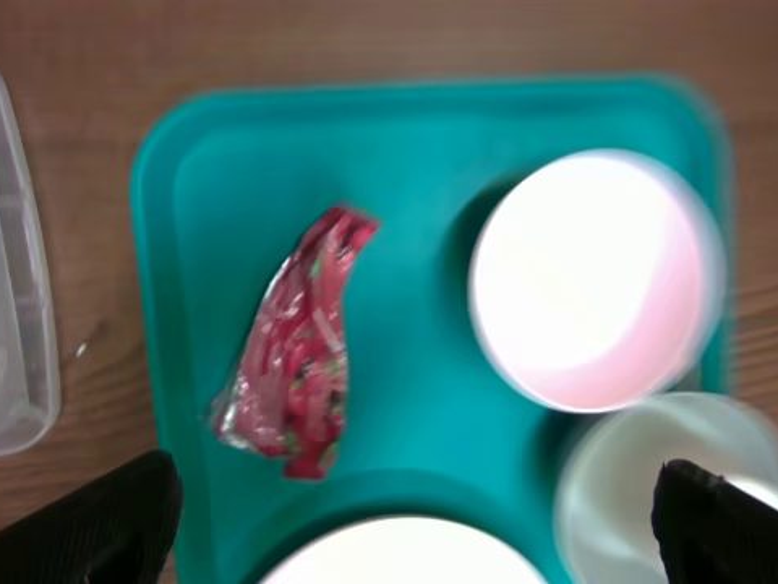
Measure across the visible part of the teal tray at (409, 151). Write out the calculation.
Actual span ≈ 23.0 cm
Opposite edges: (427, 85), (439, 515)
Span in the image = √((439 - 427)² + (515 - 85)²) = 430 px
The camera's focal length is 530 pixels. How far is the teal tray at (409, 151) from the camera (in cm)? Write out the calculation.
Distance = focal length × actual span / span in the image = 530 × 23.0 / 430 = 28.3 cm
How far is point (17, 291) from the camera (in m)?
0.251
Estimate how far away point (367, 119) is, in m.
0.268
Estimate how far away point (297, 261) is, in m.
0.258
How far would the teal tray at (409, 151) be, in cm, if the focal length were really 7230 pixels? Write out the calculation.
Distance = focal length × actual span / span in the image = 7230 × 23.0 / 430 = 386.7 cm
